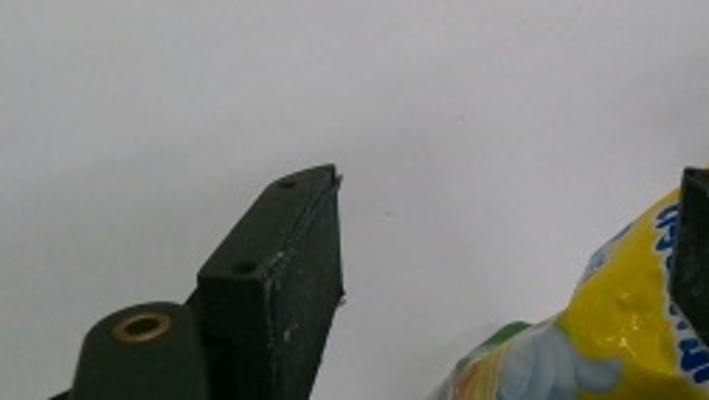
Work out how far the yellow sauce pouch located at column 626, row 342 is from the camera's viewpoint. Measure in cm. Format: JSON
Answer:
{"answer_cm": 13.4}
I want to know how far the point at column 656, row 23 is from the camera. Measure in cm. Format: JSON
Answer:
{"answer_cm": 41.3}
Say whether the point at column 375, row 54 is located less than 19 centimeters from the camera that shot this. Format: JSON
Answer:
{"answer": false}
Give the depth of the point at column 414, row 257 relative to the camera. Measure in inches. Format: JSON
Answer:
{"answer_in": 10.0}
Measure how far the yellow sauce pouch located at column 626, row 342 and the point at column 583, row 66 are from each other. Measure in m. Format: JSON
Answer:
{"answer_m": 0.265}
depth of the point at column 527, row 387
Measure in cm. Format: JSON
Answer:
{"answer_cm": 15.3}
